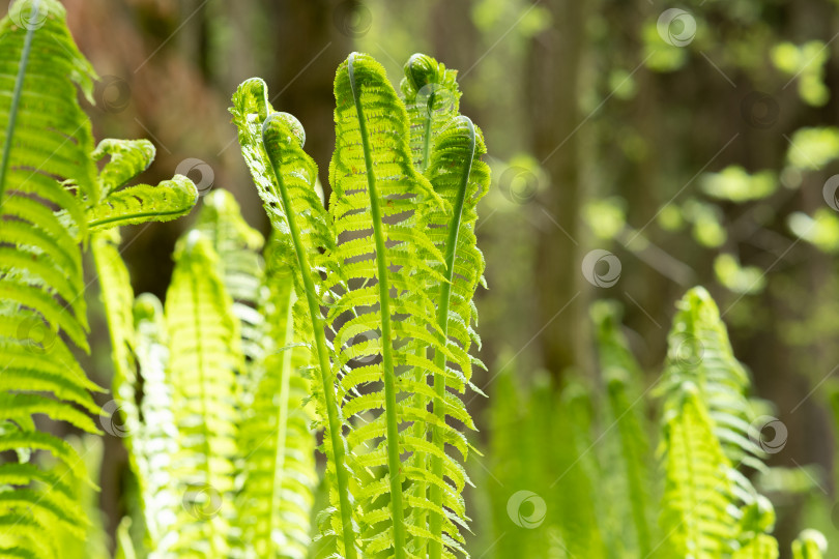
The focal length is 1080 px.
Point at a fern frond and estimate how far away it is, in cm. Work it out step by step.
Pixel: (153, 425)
Edge pixels: (147, 293), (162, 552)
Size in the image = sqrt((162 - 147)^2 + (552 - 293)^2) = 259 px
Actual size: about 23.9 cm
Depth = focal length * actual size / size in the image = 1080 * 23.9 / 259 = 99.7 cm
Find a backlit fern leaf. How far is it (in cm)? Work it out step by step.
Pixel: (428, 104)
Edge pixels: (424, 171), (430, 57)
Size in the image = sqrt((430 - 424)^2 + (171 - 57)^2) = 114 px
Actual size: about 8.7 cm
Depth = focal length * actual size / size in the image = 1080 * 8.7 / 114 = 82.4 cm
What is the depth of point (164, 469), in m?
0.987
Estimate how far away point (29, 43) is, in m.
0.762
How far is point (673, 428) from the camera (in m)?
1.016
